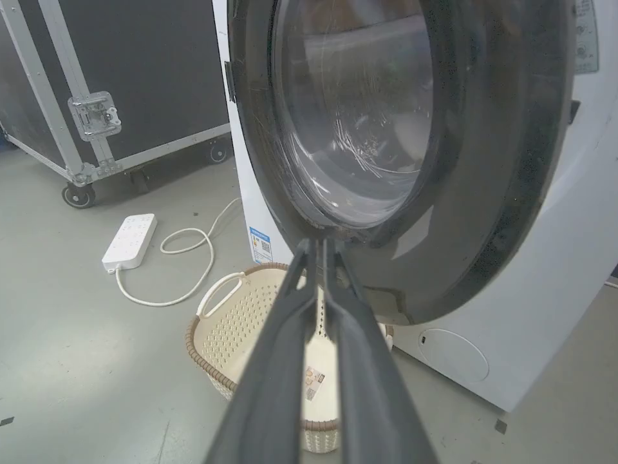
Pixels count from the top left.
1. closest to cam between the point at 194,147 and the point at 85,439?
Should be the point at 85,439.
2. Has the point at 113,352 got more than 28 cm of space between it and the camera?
Yes.
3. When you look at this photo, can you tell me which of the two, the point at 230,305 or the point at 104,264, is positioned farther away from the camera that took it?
The point at 104,264 is the more distant one.
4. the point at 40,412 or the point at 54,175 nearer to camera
The point at 40,412 is nearer.
